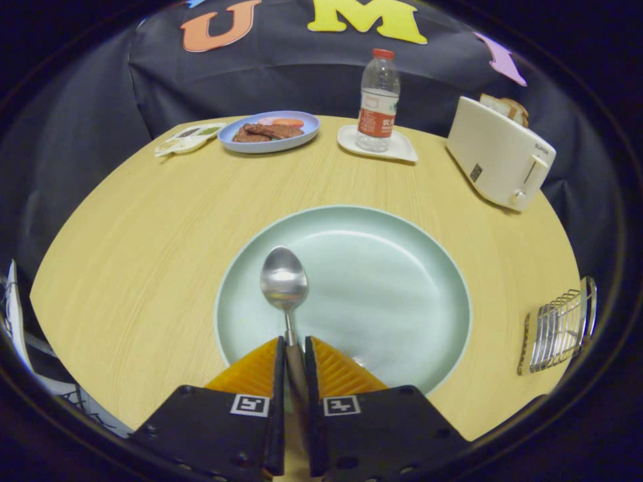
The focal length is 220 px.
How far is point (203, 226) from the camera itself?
21.7 centimetres

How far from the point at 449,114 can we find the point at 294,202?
2.040ft

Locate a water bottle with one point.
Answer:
[378, 100]

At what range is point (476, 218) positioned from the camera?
25.6cm

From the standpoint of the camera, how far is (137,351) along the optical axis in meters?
0.113

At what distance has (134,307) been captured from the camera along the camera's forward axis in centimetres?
14.1

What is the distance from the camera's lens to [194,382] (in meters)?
0.109

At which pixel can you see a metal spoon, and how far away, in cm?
[284, 281], 16.2 cm

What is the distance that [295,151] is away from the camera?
1.122 feet

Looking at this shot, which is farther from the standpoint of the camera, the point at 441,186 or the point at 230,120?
the point at 230,120

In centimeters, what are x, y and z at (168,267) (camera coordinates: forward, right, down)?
(17.7, -15.3, 3.0)

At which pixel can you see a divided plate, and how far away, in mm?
(187, 138), 365 mm

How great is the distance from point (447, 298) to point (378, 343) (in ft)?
0.251

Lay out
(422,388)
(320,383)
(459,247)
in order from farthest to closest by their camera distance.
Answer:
(459,247) > (422,388) > (320,383)

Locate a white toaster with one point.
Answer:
(497, 153)

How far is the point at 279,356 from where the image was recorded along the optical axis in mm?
109

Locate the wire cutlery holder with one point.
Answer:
(558, 328)

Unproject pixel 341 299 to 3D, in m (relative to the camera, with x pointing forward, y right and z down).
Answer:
(0.166, 0.017, 0.053)

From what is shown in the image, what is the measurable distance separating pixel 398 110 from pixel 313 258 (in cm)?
61.1

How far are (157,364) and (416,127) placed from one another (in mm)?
806

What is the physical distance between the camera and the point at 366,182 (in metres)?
0.288

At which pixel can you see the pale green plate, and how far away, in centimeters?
(393,281), 17.9 centimeters

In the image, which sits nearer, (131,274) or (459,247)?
(131,274)
